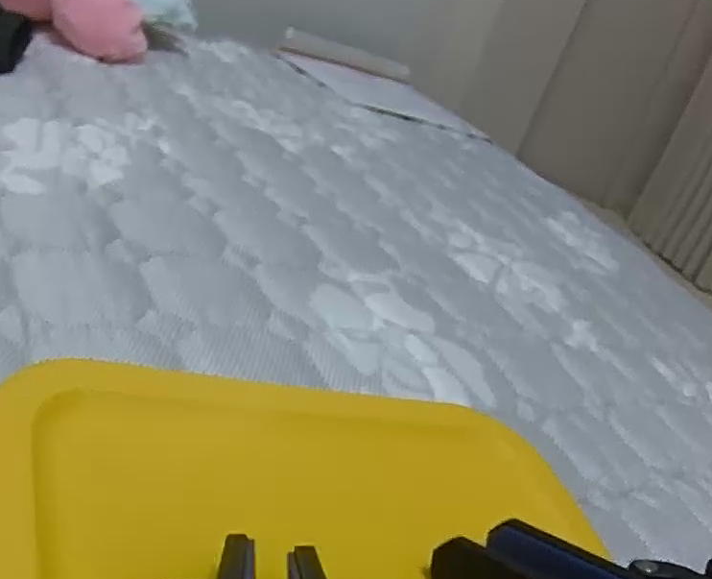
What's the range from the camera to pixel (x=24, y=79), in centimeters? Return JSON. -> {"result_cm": 61.3}
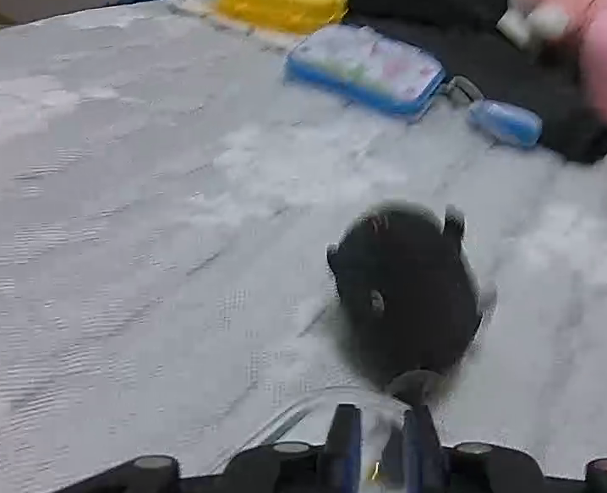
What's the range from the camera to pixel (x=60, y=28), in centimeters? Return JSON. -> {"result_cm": 63.1}
